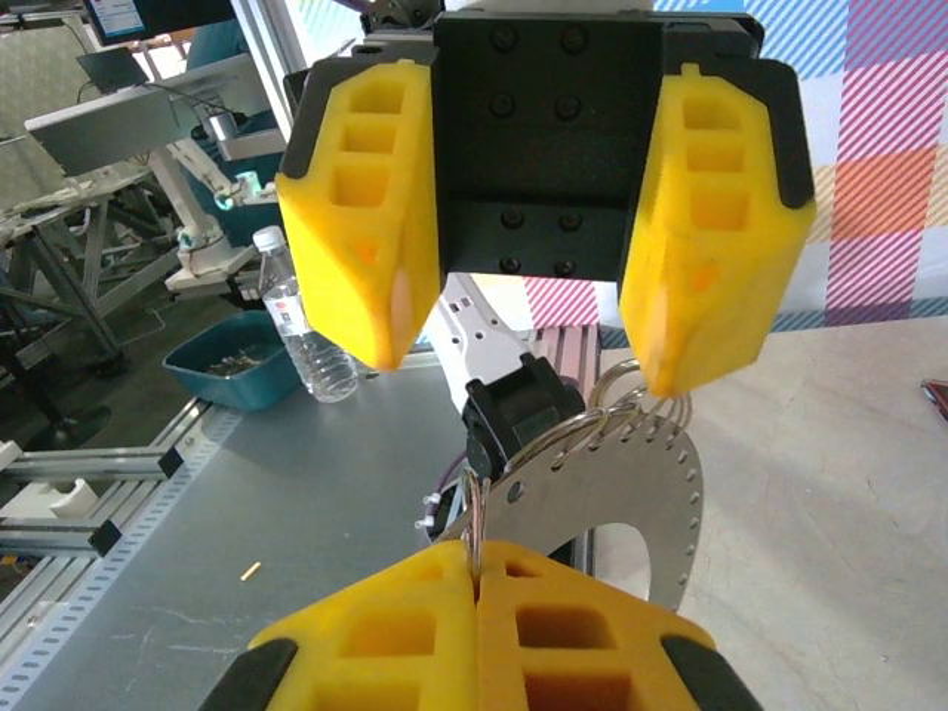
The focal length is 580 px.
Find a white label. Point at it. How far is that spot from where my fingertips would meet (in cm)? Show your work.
Where the fingertips would meet: at (476, 577), depth ~ 9.3 cm
White label: at (288, 311), depth ~ 67.8 cm
Ahead = object depth - fingertip depth = 67.8 - 9.3 = 58.5 cm
Right of the fingertips ~ -21.0 cm
Down from the fingertips ~ -8.8 cm
Total distance = sqrt(ahead**2 + right**2 + down**2) = sqrt(58.5**2 + (-21.0)**2 + (-8.8)**2) = 62.8 cm
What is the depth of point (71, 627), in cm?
53.5
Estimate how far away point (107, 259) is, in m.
3.770
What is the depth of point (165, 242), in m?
3.866
